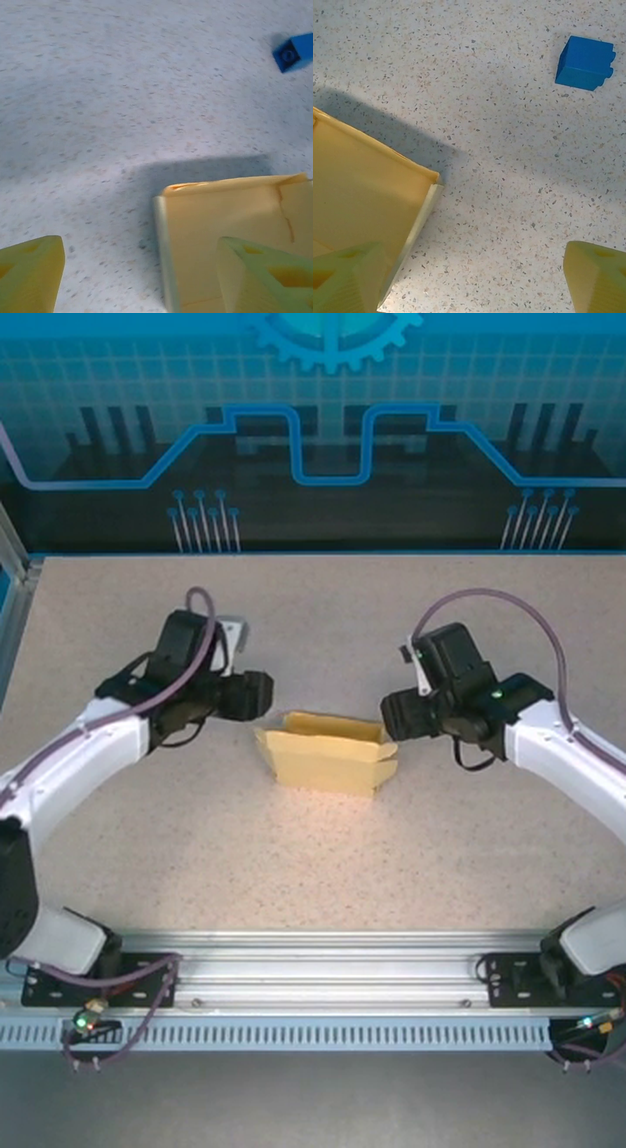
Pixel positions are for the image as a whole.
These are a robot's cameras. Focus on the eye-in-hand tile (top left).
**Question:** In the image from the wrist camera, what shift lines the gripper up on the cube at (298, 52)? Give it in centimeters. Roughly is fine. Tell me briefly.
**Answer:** It needs 19 centimeters to the right and 5 centimeters up.

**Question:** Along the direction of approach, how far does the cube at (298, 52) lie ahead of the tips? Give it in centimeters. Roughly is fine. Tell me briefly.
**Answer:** About 26 centimeters, forward only.

